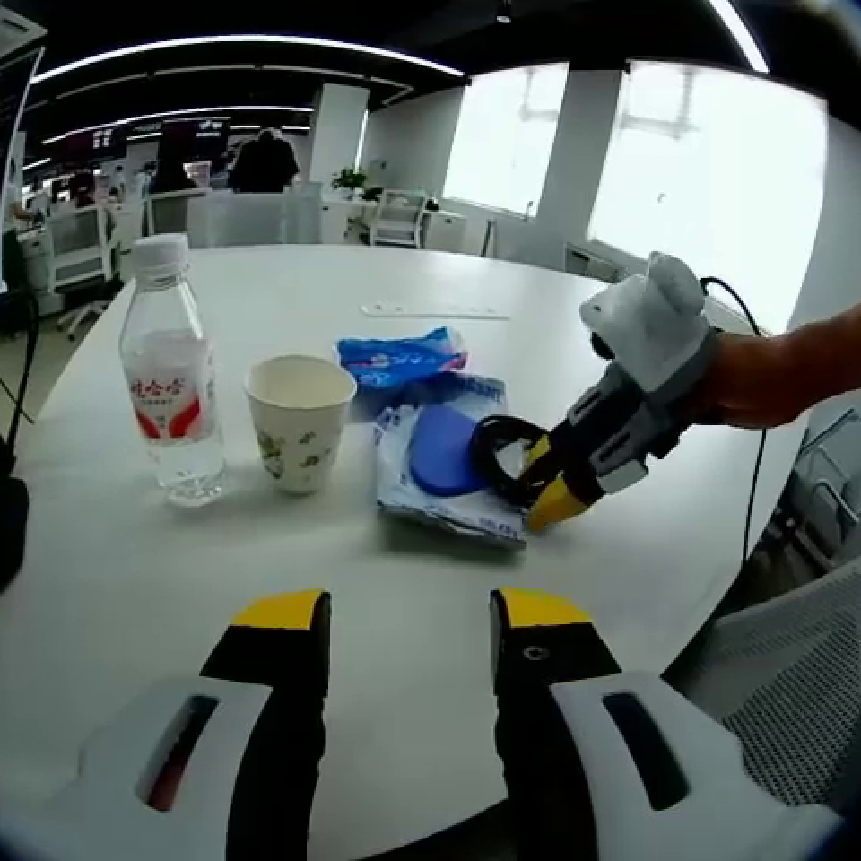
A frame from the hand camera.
Q: If this photo were flipped left-to-right, on which side would the paper cup appear, right or left?
A: Right
Q: Stitching this image onto the left end of a panorama, would the paper cup sit nearer the stitch line than the far edge?
A: No
